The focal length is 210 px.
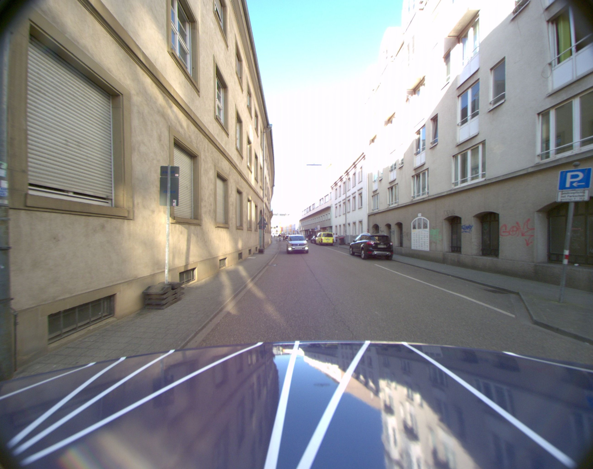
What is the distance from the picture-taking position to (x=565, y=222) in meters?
7.19

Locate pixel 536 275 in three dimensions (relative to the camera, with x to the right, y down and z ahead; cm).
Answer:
(739, 120, 643)

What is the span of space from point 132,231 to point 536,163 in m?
11.1

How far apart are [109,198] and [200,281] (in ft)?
12.6

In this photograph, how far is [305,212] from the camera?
6336 centimetres

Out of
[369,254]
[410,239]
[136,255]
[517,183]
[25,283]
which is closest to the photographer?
[25,283]

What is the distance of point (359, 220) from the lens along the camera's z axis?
76.7ft

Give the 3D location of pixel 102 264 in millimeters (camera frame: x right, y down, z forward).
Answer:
(-3186, 455, 3405)

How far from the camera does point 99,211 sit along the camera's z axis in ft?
11.8

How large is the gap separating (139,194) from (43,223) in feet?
5.70

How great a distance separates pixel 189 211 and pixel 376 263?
989 cm

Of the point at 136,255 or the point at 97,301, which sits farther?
the point at 136,255

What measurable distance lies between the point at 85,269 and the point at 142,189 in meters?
1.86

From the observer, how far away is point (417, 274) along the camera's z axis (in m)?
8.85

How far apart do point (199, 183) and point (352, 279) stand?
6.28 metres

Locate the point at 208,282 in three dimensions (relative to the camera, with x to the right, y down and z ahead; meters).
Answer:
(-3.08, 1.58, 7.21)

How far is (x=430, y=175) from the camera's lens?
11393 millimetres

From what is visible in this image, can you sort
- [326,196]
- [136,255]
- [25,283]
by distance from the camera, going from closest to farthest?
[25,283], [136,255], [326,196]

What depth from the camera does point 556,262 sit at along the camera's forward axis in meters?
7.15

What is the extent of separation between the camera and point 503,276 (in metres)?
7.42

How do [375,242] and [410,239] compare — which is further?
[410,239]

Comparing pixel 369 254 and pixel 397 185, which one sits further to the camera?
pixel 397 185

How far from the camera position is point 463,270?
910 centimetres
